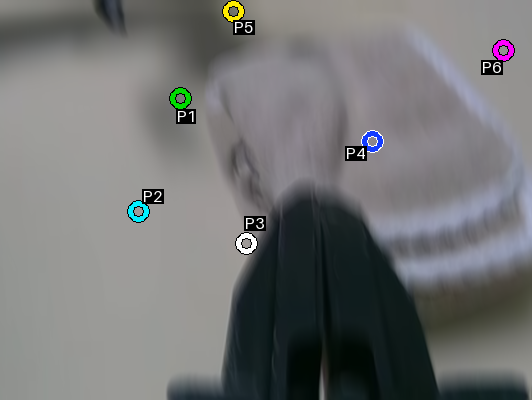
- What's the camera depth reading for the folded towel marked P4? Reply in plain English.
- The folded towel marked P4 sits 23.3 cm from the camera.
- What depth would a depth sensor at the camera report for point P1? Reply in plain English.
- Looking through the camera, point P1 is about 31.0 cm away.
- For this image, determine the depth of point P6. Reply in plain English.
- Seen from the camera, point P6 lies at a depth of 38.0 cm.
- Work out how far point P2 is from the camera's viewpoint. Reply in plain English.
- Seen from the camera, point P2 lies at a depth of 24.6 cm.
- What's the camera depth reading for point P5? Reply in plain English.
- Point P5 is at a depth of 39.4 cm.
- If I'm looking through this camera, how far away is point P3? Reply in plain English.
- Relative to the camera, point P3 sits at a depth of 23.6 cm.
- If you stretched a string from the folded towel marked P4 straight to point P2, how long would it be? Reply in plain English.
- As the crow flies, the folded towel marked P4 to point P2 is 11.7 cm.
